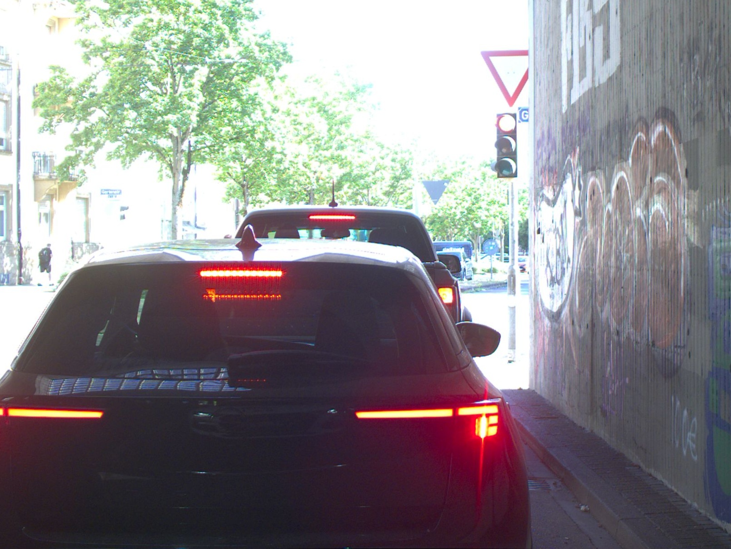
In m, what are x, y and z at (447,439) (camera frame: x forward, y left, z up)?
(4.36, -0.23, -0.46)

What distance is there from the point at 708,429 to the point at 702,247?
100cm

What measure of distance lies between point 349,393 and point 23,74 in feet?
189

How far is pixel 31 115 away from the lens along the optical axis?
2387 inches

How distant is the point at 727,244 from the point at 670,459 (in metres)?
1.96

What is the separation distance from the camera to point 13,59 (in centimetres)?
5903

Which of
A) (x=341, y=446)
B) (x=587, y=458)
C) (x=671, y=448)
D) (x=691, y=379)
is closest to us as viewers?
(x=341, y=446)

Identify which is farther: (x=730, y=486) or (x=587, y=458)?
(x=587, y=458)

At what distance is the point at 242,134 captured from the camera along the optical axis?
60.3 meters

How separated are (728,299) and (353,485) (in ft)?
13.1

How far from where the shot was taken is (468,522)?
440cm

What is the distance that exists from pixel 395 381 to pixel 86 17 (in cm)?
6168

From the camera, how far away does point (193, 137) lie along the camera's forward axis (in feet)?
192

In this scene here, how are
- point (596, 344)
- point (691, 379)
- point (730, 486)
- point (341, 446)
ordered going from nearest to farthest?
point (341, 446) → point (730, 486) → point (691, 379) → point (596, 344)

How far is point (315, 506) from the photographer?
431 cm

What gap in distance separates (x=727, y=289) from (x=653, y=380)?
2092 mm

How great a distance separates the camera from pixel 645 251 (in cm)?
1033

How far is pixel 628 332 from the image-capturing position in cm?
1090

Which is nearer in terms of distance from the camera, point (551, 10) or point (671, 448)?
point (671, 448)

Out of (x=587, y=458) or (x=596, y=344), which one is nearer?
(x=587, y=458)

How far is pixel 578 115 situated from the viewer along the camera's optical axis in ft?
44.0

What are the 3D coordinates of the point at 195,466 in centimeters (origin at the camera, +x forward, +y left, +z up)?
(428, 46, -52)

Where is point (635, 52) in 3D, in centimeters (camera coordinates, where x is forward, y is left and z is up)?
(1056, -183, 149)
